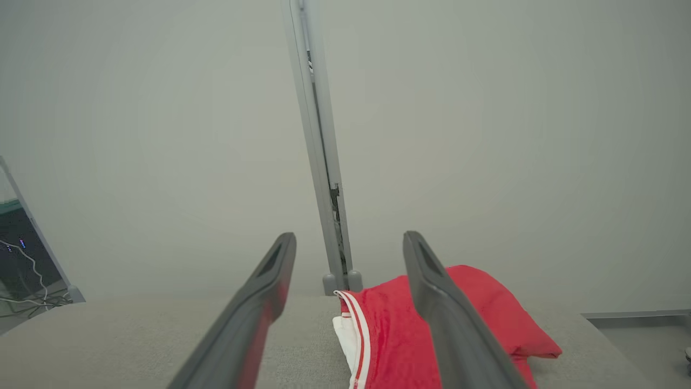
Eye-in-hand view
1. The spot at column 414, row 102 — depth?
600 mm
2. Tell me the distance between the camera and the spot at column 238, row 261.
766 mm
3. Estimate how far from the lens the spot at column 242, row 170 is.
696 mm
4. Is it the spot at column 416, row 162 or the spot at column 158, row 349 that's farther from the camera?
the spot at column 416, row 162
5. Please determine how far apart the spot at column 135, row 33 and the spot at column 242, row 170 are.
402 mm
